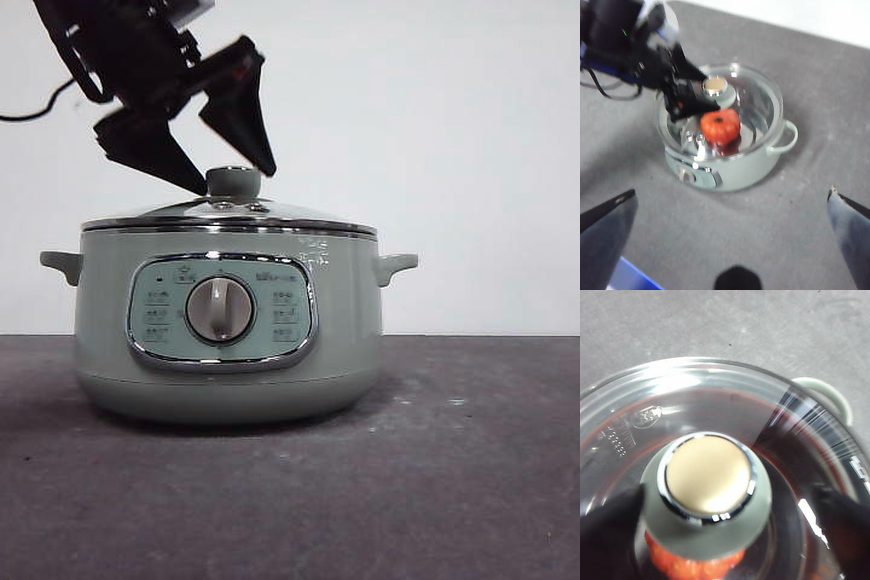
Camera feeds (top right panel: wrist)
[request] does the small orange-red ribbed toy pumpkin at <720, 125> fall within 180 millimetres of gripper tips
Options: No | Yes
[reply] No
